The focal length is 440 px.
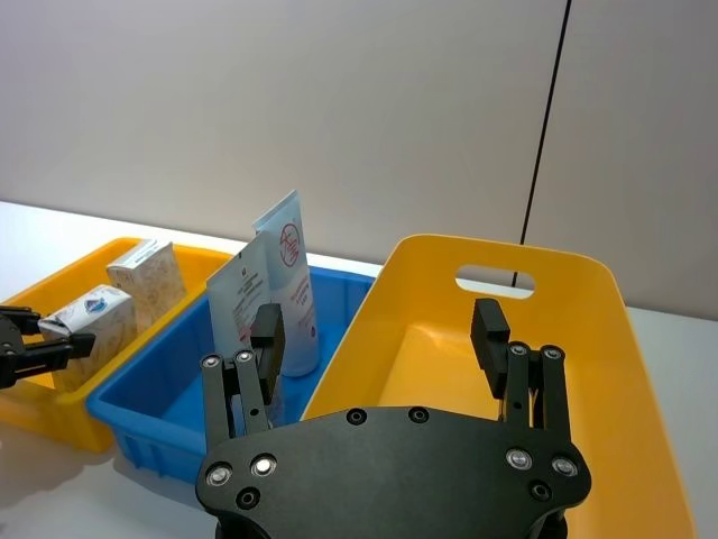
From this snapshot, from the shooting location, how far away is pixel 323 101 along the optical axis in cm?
53.3

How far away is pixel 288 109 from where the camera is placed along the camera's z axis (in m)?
0.56

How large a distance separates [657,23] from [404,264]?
0.31 meters

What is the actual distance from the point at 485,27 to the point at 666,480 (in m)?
0.41

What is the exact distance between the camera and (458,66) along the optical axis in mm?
461

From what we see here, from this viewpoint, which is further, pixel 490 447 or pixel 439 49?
pixel 439 49

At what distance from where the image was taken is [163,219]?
0.73m

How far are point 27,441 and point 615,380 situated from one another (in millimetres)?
477

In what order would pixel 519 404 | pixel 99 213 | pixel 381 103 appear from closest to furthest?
pixel 519 404 < pixel 381 103 < pixel 99 213

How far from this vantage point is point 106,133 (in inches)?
26.41

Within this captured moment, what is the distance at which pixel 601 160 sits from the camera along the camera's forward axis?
1.493 feet

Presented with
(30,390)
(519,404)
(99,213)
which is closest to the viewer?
(519,404)

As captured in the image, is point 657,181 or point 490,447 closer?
point 490,447

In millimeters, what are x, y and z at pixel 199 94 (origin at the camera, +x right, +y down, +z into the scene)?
(-217, -231, 588)

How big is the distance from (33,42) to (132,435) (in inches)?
24.66

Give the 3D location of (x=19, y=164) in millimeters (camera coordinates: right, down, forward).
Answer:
(-602, -181, 769)

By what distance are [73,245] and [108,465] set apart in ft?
1.47

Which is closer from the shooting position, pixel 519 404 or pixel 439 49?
pixel 519 404

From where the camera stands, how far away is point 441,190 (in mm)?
540

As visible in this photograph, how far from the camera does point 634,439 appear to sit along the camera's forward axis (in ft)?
0.85

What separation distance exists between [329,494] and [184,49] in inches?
23.82

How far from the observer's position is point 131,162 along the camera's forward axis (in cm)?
68.6

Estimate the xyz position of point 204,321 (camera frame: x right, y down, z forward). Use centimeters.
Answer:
(-15.2, 5.3, 42.9)
